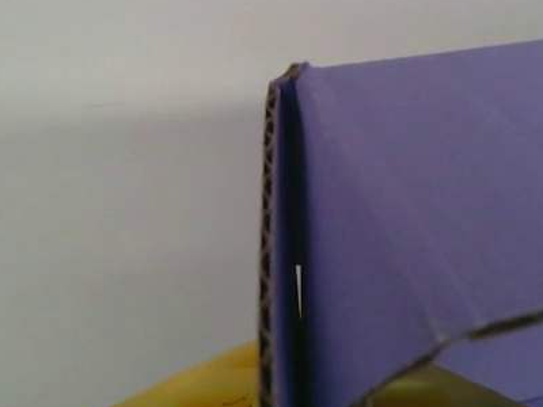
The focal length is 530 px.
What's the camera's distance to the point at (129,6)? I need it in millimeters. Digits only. 325
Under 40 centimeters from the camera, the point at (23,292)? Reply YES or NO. YES
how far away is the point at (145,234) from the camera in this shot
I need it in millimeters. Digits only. 246
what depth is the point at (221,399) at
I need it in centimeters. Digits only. 7.4
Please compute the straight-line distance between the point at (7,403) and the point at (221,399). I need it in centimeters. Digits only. 16.5
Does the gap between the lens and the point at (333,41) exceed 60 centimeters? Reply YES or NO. NO
